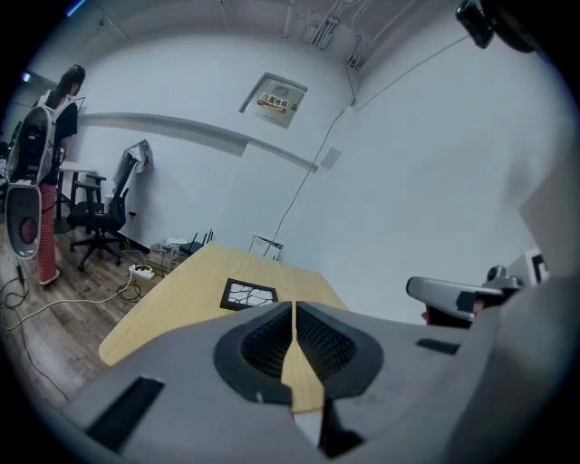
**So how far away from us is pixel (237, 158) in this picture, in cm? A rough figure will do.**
Pixel (237, 158) sits about 108cm away.

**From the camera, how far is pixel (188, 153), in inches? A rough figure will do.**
About 38in.

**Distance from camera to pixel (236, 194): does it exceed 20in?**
yep

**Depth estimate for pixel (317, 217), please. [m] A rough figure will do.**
1.02m or so.

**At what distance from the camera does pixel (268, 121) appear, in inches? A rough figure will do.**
Around 38in.

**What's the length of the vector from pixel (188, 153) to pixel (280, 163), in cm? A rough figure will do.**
Best guess: 87cm.

